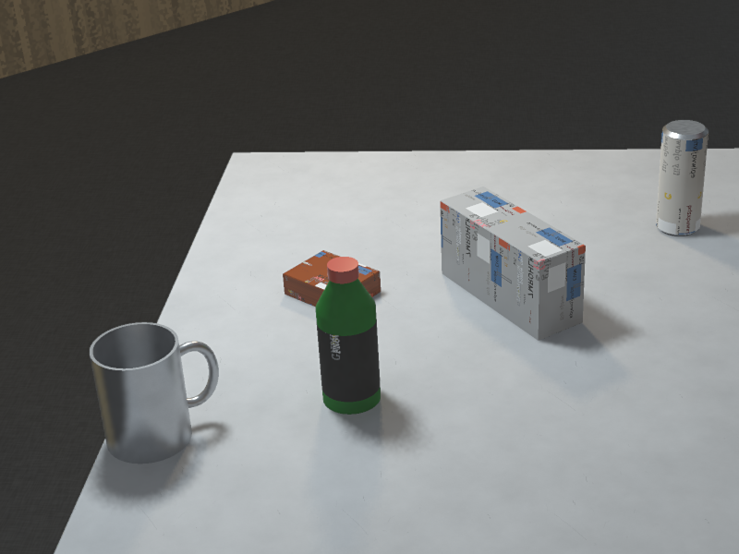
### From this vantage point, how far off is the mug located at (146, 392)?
1.17m

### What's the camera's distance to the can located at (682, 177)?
1.50m

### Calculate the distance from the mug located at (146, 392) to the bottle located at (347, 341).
0.20m

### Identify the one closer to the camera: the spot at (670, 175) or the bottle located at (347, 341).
The bottle located at (347, 341)

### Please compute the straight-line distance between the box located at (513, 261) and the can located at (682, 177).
0.28m

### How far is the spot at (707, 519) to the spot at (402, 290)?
0.49m

